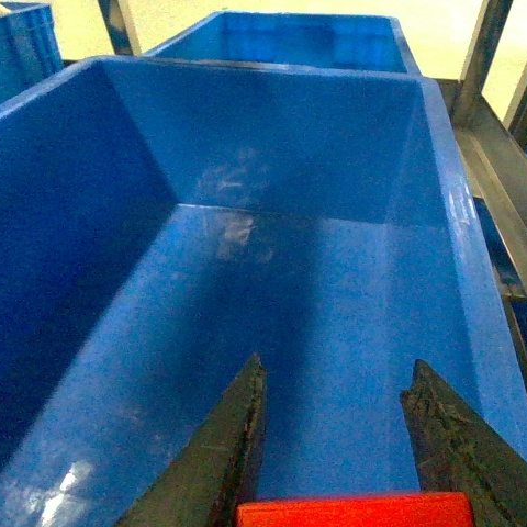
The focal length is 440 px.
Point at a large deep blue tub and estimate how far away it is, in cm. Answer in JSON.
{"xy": [152, 222], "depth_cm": 52.0}
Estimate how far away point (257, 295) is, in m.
0.44
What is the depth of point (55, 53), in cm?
81.6
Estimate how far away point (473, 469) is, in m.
0.07
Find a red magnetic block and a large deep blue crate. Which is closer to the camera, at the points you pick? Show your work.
Red magnetic block: at (437, 509), depth ≈ 7.3 cm
Large deep blue crate: at (317, 41), depth ≈ 78.8 cm
Depths: 7.3 < 78.8
Closer to the camera: red magnetic block
